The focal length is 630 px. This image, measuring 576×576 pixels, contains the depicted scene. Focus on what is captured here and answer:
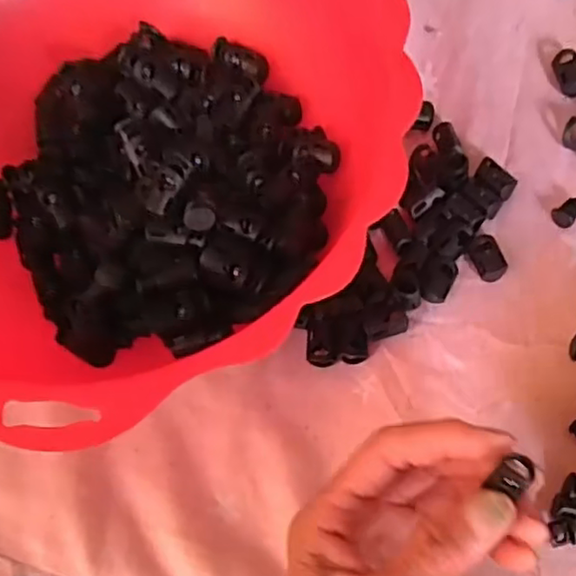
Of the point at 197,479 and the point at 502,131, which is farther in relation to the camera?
the point at 502,131

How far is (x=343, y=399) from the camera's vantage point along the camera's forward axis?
0.946 feet

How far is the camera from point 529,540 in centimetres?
18.6

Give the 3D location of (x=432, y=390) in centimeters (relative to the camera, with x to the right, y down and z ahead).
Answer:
(6.5, 4.6, 27.6)

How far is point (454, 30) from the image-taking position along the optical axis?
1.174ft

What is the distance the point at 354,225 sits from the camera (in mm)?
248

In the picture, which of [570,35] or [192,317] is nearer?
[192,317]

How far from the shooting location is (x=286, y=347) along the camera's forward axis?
0.302 metres

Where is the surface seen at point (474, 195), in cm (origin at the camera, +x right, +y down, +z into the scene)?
(8.9, -4.1, 30.3)

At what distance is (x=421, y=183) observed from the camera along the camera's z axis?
323 millimetres

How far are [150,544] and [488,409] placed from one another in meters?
0.163

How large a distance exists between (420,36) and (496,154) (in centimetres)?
7.7

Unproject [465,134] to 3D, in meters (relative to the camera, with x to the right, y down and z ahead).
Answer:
(0.091, -0.073, 0.331)

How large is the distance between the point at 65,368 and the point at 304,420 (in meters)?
0.101

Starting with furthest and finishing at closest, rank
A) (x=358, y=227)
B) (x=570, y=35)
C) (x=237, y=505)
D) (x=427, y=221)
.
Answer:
(x=570, y=35) → (x=427, y=221) → (x=237, y=505) → (x=358, y=227)

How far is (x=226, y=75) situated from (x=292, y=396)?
0.159 m

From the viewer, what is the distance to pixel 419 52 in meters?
0.357

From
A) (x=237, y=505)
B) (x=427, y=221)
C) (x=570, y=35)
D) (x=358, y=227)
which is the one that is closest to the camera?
(x=358, y=227)

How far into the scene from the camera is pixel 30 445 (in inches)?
9.33

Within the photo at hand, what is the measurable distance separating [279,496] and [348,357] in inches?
2.81

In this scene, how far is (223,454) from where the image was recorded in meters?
0.290

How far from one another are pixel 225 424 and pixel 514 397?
13.4cm
